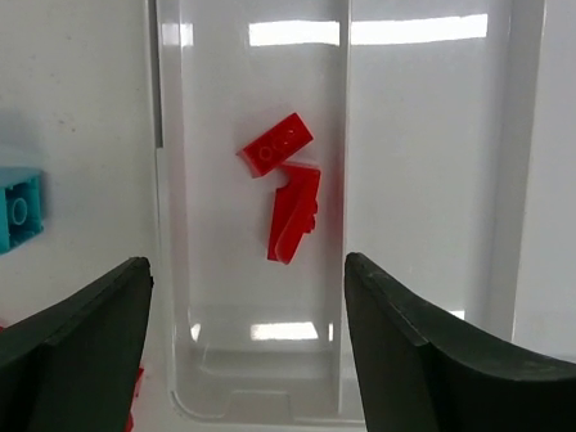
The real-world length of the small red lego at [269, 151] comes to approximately 33 mm.
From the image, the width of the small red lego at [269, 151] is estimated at 17 mm.
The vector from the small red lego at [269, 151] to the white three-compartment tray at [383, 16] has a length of 83 mm.
